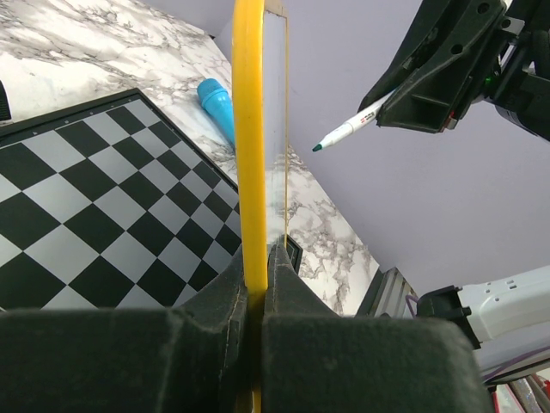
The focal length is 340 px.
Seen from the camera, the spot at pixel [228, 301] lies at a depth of 8cm.
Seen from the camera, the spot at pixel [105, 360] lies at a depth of 3cm.
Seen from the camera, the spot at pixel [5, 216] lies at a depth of 23cm.
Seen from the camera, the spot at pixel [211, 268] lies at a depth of 34cm.
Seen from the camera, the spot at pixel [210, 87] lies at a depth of 56cm.
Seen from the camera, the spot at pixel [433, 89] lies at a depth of 25cm.
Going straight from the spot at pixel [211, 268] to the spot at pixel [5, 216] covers 17cm.
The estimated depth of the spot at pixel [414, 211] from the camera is 74cm.
